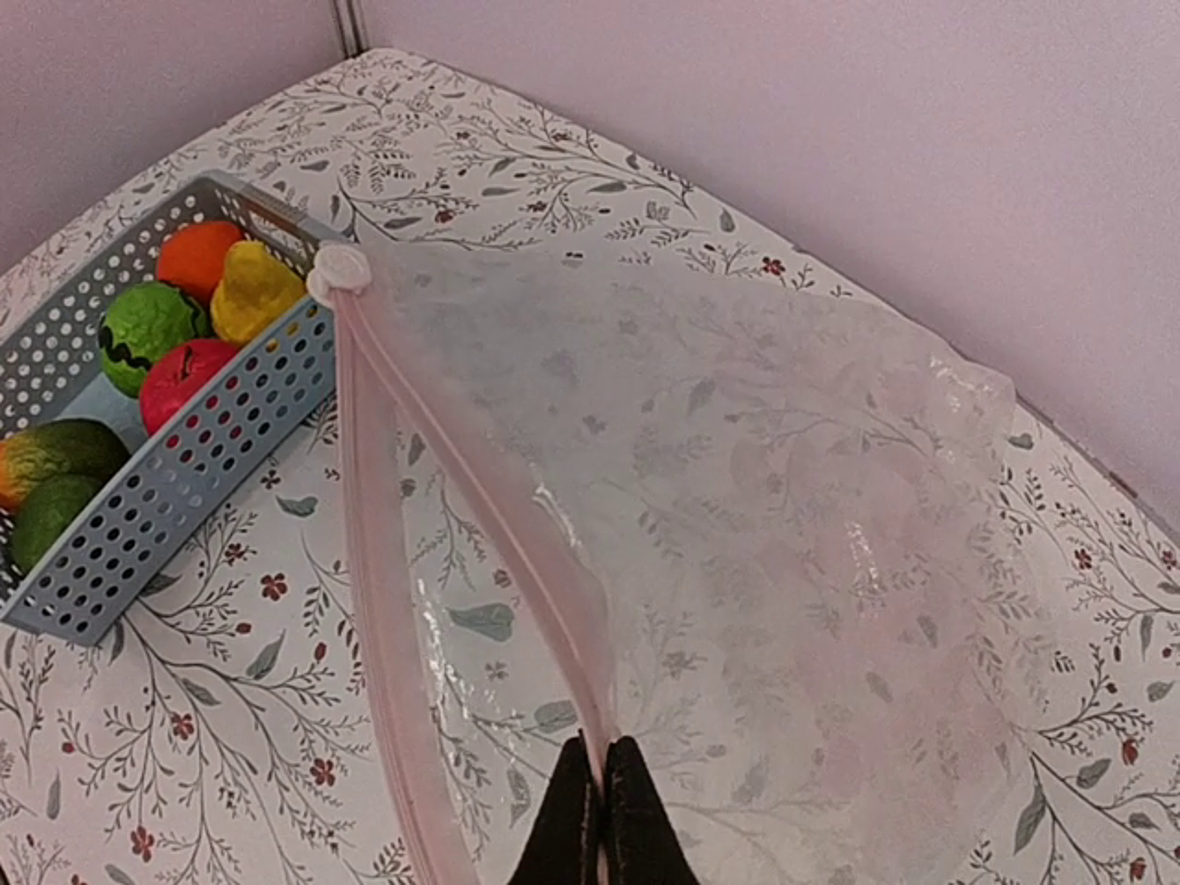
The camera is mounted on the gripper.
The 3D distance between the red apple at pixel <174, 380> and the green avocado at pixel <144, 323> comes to 6cm.
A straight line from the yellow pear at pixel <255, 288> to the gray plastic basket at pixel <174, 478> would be 13cm long.
